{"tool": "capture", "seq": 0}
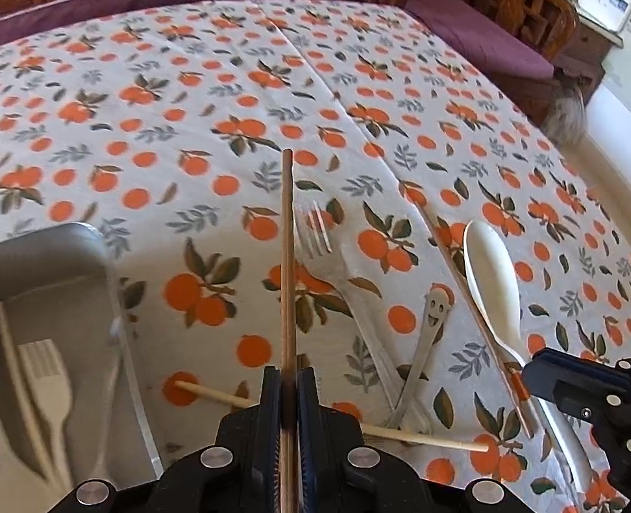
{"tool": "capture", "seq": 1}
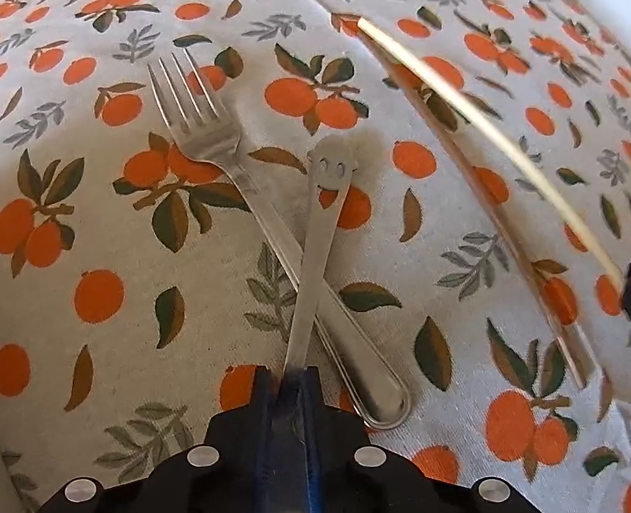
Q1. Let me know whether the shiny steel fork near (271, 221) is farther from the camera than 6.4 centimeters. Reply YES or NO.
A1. YES.

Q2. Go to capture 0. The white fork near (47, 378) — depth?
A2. 17.9 centimeters.

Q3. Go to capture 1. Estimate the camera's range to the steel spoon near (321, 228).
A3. 15.1 centimeters.

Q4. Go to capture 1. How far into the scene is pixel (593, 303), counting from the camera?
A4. 15.4 centimeters.

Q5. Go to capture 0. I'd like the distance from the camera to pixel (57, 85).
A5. 35.5 centimeters.

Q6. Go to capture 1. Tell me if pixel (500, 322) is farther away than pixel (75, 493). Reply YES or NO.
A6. YES.

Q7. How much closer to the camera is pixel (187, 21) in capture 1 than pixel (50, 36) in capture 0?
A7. 23.1 centimeters.

